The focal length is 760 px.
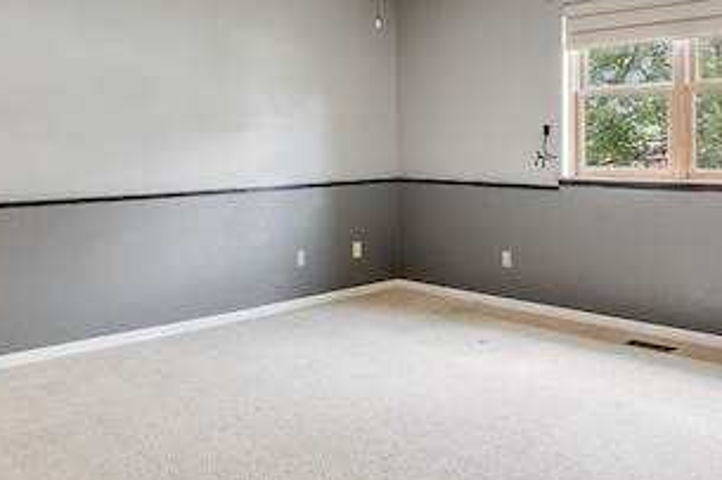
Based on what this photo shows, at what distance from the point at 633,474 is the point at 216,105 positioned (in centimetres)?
341

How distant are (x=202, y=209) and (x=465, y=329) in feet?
6.09

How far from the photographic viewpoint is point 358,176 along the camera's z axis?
5.93 metres

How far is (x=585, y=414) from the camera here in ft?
11.1

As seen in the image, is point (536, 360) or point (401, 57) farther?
point (401, 57)

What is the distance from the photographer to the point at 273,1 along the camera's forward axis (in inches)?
205

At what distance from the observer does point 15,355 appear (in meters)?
4.28

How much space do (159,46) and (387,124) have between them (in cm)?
205

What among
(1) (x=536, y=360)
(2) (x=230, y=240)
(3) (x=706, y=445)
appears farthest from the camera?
(2) (x=230, y=240)

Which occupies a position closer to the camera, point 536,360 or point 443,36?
point 536,360

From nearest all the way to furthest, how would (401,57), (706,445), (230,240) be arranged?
(706,445) → (230,240) → (401,57)

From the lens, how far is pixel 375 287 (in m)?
6.06

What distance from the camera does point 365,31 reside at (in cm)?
585

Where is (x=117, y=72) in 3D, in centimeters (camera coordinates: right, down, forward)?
(-147, -102, 454)

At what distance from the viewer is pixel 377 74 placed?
5970 millimetres

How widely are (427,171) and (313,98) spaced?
1.10 m

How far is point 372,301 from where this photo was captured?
5.69 meters

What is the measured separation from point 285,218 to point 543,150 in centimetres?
187

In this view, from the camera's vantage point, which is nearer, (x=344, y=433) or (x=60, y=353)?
(x=344, y=433)

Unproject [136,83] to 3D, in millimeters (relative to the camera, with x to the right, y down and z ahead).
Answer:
(-1382, -971, 4628)

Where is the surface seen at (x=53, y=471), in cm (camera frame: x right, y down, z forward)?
(-112, 83, 295)

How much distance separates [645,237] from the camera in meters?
4.65

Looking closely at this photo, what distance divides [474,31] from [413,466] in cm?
354
